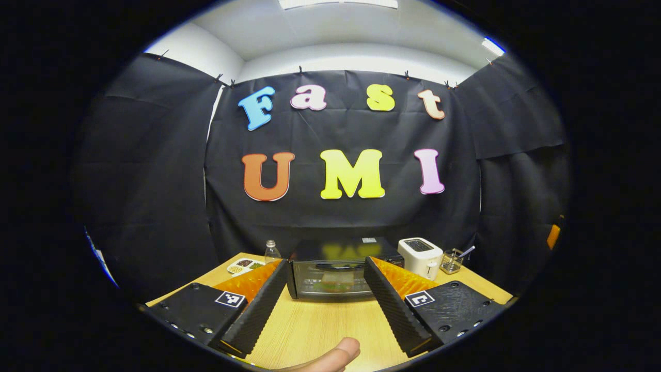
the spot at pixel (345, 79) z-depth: 880 millimetres
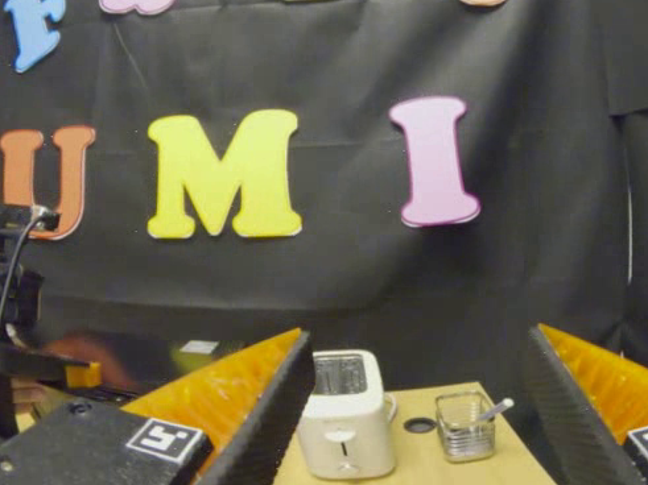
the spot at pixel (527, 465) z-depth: 504 millimetres
